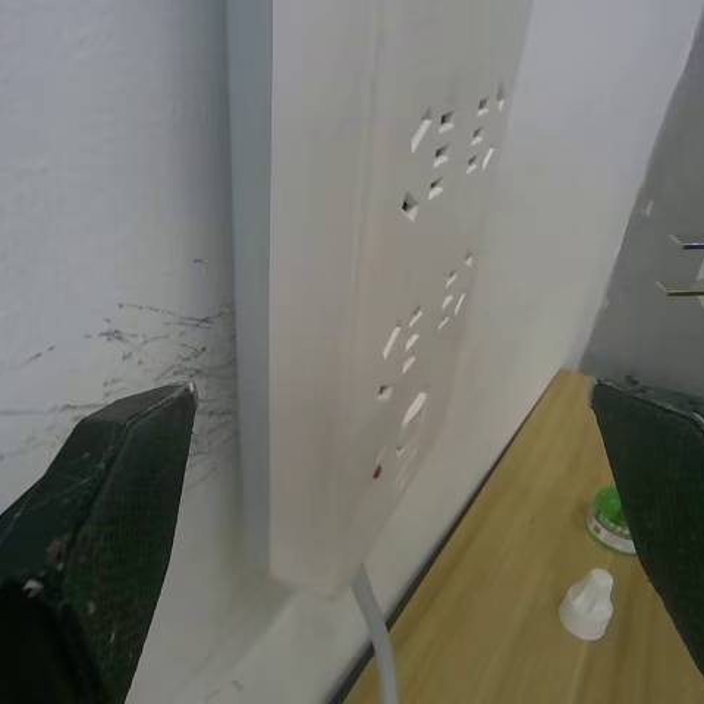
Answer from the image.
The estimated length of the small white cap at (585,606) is 4.1 centimetres.
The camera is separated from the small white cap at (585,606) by 32.3 centimetres.
